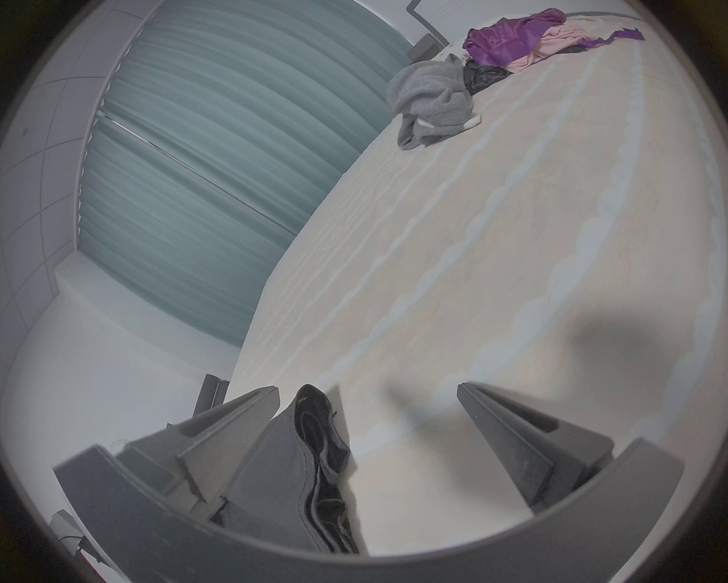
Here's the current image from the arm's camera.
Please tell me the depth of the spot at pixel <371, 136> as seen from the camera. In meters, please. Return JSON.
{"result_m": 1.134}
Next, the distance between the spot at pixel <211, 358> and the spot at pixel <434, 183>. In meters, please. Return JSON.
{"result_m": 2.534}
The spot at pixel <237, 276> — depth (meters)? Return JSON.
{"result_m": 1.592}
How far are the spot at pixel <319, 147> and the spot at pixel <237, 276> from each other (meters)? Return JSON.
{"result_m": 1.274}
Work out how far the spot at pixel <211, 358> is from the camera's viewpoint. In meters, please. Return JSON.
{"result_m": 1.792}
